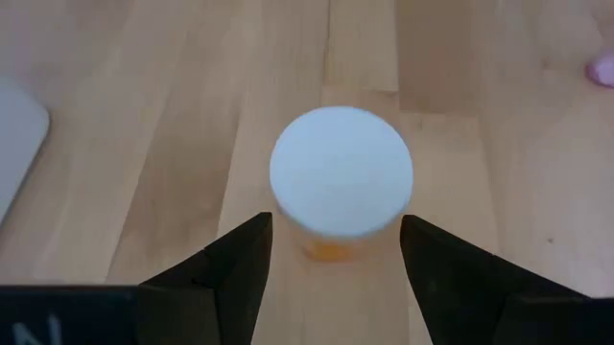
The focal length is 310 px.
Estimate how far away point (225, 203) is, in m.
0.161
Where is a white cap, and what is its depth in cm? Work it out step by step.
Position in the image: (342, 172)
Opposite edges: (270, 172), (412, 172)
Span in the image = 412 - 270 = 142 px
True span ≈ 4.2 cm
Distance from the camera = focal length × true span / span in the image = 310 × 4.2 / 142 = 9.2 cm
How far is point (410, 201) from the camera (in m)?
0.162
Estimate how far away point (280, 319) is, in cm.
13.9
